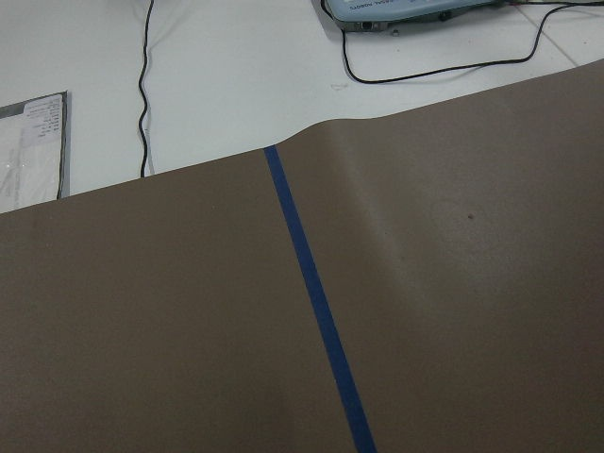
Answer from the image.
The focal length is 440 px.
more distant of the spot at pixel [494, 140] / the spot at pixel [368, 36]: the spot at pixel [368, 36]
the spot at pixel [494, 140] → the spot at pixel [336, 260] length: 16.8 cm
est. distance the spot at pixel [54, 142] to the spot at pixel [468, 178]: 48.4 cm
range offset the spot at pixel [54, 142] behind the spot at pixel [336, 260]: 24.0 cm
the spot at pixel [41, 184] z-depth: 50.3 cm
